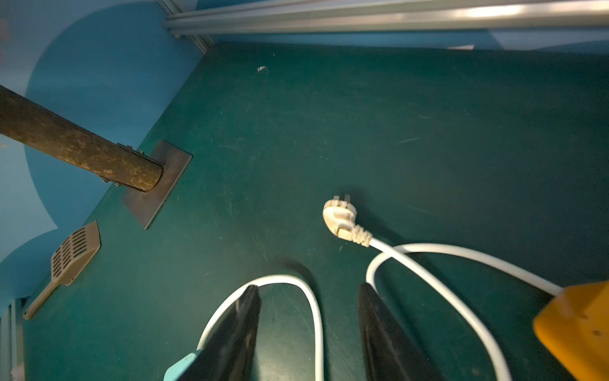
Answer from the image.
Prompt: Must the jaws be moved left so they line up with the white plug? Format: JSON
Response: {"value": false}

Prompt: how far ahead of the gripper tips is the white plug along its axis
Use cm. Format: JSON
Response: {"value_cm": 12.6}

